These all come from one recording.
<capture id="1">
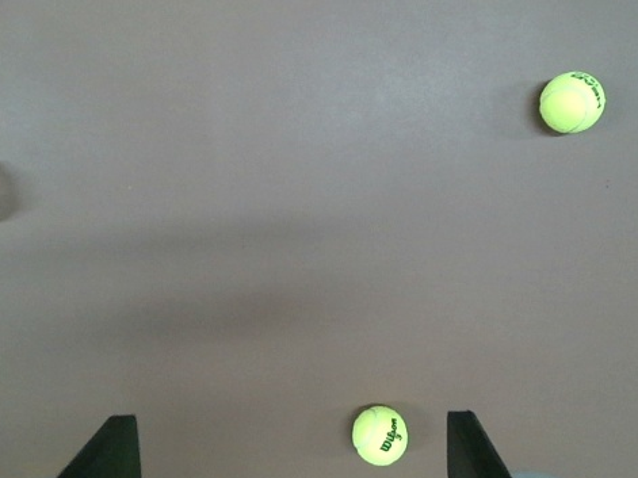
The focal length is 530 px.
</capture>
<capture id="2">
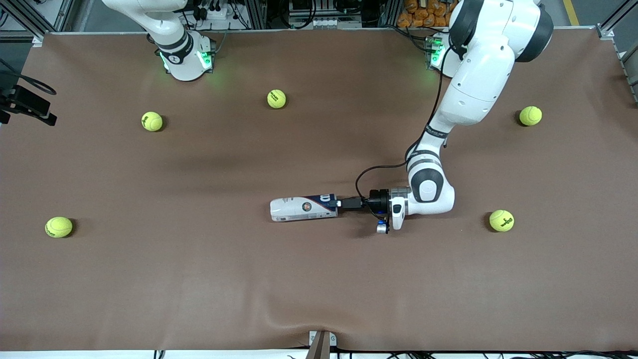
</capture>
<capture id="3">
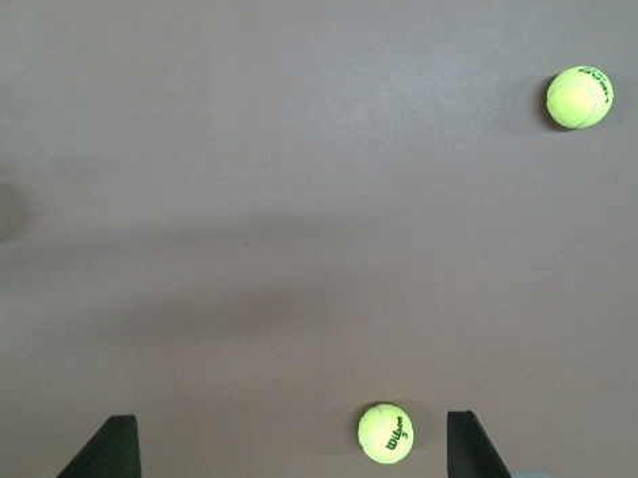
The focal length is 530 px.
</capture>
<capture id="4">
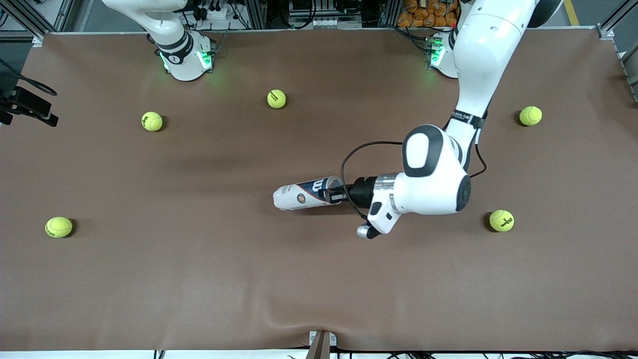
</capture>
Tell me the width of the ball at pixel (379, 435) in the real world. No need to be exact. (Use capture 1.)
7 cm
